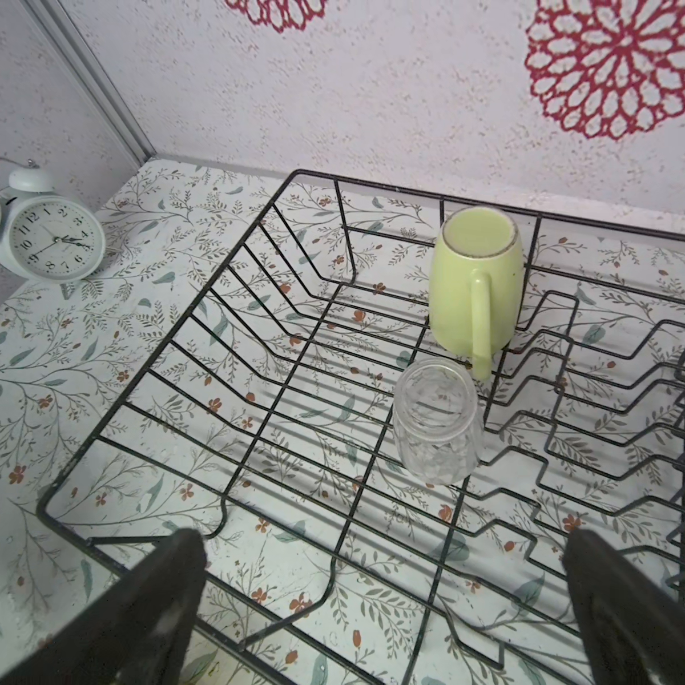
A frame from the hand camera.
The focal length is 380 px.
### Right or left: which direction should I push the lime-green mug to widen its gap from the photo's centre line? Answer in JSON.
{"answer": "right"}

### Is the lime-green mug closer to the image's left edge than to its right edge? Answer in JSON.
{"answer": "no"}

